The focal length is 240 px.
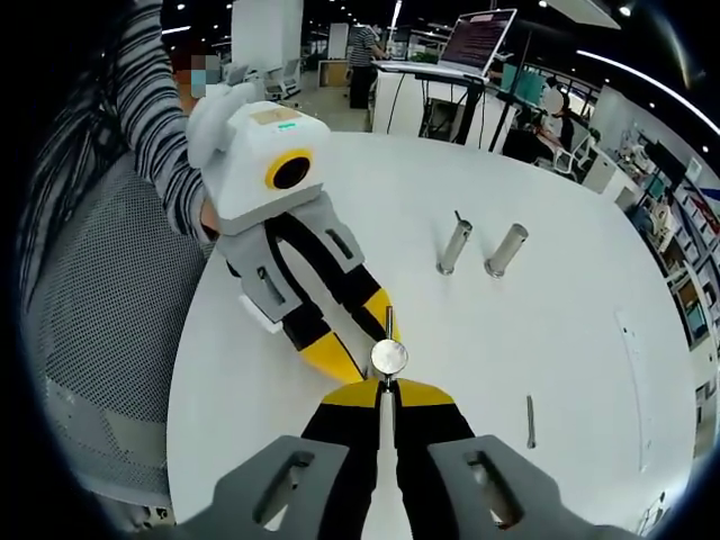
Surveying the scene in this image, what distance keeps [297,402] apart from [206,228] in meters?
0.15

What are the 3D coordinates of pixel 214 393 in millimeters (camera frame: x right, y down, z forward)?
(-132, 97, 145)

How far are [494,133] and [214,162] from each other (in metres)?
2.09

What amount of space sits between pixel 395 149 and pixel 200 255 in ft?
1.24

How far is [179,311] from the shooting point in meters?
0.20

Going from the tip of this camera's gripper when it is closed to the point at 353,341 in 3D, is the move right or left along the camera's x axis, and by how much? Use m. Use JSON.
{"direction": "left", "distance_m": 0.021}

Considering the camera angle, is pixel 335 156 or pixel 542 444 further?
pixel 335 156

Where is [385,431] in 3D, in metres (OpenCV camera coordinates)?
(0.007, 0.114, 0.147)

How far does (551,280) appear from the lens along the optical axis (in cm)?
25.2

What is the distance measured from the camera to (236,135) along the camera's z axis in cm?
8.4

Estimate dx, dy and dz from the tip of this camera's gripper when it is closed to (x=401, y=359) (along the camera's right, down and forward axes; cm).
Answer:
(1.0, -1.7, -0.4)

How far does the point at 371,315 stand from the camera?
15.5 centimetres

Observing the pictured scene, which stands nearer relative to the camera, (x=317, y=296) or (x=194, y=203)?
(x=194, y=203)

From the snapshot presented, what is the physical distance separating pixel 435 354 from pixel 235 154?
196 mm

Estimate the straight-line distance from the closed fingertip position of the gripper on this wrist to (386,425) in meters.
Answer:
0.06

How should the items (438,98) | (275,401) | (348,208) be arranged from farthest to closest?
(438,98)
(348,208)
(275,401)

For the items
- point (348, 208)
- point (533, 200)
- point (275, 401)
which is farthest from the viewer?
point (533, 200)

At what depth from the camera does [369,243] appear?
255mm

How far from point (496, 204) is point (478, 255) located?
0.14 m

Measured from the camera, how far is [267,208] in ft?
0.41

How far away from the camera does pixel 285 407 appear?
0.15m

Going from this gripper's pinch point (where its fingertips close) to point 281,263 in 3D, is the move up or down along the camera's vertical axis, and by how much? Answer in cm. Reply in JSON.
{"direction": "up", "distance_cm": 6.9}

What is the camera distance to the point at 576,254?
0.965 feet

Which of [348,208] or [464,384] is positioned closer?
[464,384]

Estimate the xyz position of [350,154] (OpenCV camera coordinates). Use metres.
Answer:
(-0.043, -0.211, 0.380)

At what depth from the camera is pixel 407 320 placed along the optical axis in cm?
20.5

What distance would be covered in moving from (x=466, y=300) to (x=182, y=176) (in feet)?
0.89
